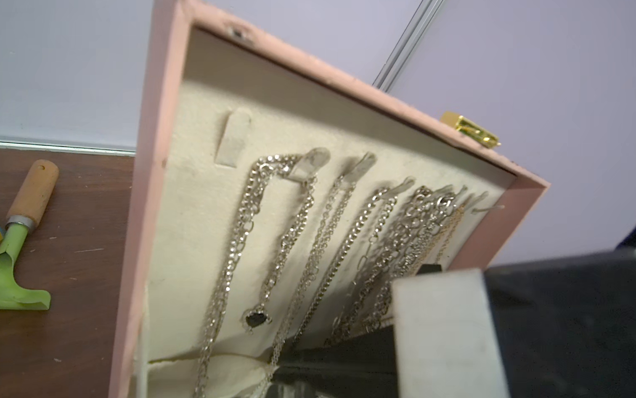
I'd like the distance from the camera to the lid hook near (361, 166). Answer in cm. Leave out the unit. 11.0
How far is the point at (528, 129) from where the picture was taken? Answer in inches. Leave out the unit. 20.3
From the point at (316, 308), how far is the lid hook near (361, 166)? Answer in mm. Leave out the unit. 74
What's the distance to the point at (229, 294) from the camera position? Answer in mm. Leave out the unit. 106
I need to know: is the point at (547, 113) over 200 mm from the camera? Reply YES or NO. YES
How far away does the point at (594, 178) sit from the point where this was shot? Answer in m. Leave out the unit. 0.467
